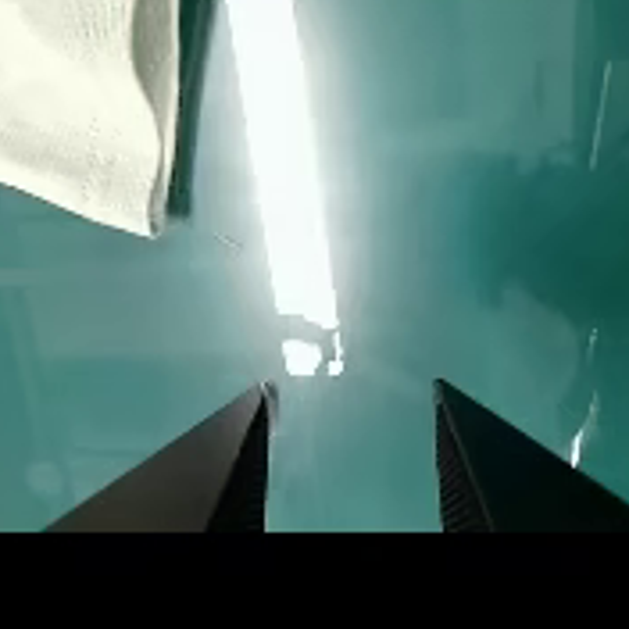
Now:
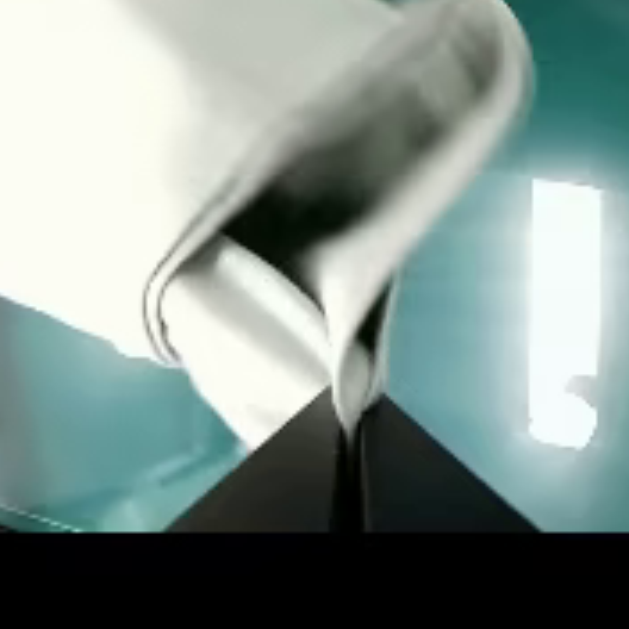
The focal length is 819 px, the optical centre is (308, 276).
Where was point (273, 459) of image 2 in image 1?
on the gripper
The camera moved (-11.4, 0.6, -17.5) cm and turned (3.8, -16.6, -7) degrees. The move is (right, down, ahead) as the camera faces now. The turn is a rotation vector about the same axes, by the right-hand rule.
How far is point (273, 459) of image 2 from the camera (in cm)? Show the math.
Match in image 1: it moves with the camera, so can't triangulate
Depth by eye ~ 13.0 cm
